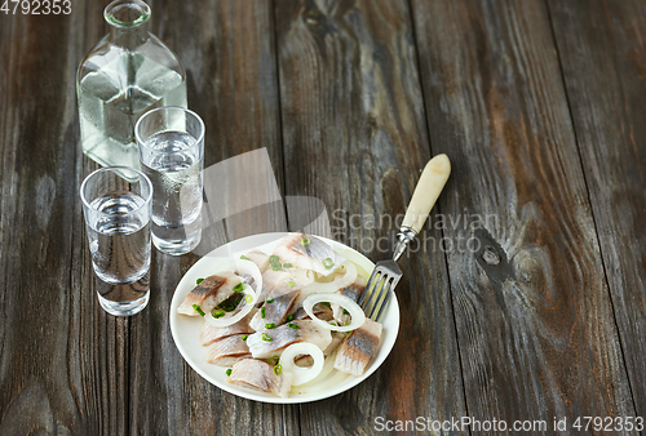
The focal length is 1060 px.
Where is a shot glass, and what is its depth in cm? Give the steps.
Location: (119, 236)
Edges: (114, 167), (125, 315)
Apparent size = sqrt((125 - 114)^2 + (315 - 167)^2) = 148 px
True size: about 11.6 cm
Distance = focal length * true size / apparent size = 1060 * 11.6 / 148 = 83.1 cm
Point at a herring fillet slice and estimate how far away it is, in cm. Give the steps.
Location: (287, 338)
Edges: (247, 345), (330, 330)
Apparent size = sqrt((330 - 247)^2 + (345 - 330)^2) = 84 px
True size: about 6.3 cm
Distance = focal length * true size / apparent size = 1060 * 6.3 / 84 = 79.5 cm
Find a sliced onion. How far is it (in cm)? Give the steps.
Location: (247, 292)
Edges: (221, 327), (257, 266)
Apparent size = sqrt((257 - 221)^2 + (327 - 266)^2) = 71 px
True size: about 5.7 cm
Distance = focal length * true size / apparent size = 1060 * 5.7 / 71 = 85.1 cm
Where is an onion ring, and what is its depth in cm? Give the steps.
Location: (337, 301)
Edges: (302, 302), (364, 319)
Apparent size = sqrt((364 - 302)^2 + (319 - 302)^2) = 64 px
True size: about 5.0 cm
Distance = focal length * true size / apparent size = 1060 * 5.0 / 64 = 82.8 cm
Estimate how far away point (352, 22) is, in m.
1.122
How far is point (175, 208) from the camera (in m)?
0.873
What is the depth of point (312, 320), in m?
0.811
